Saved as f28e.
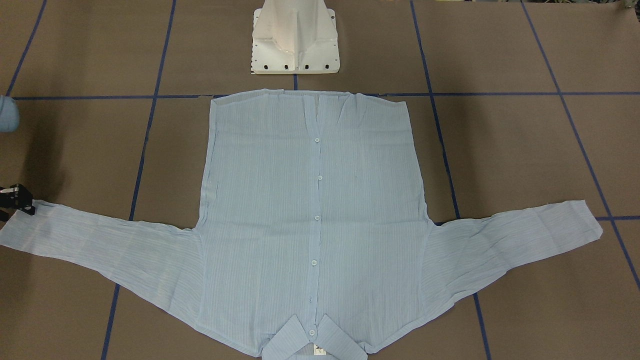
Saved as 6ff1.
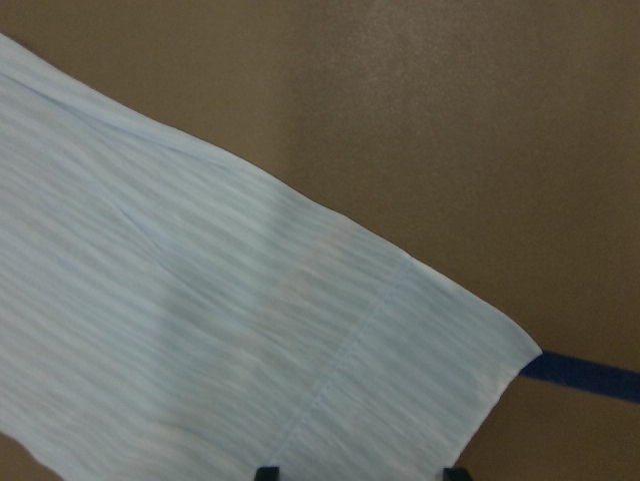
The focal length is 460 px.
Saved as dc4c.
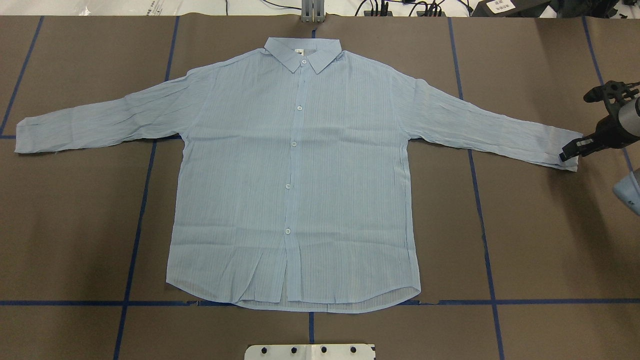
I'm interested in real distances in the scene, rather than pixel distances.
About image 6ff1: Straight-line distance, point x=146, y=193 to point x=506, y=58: 129 mm.
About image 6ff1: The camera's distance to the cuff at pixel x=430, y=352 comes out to 151 mm.
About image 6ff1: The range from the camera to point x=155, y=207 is 154 mm.
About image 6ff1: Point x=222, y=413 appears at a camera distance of 152 mm.
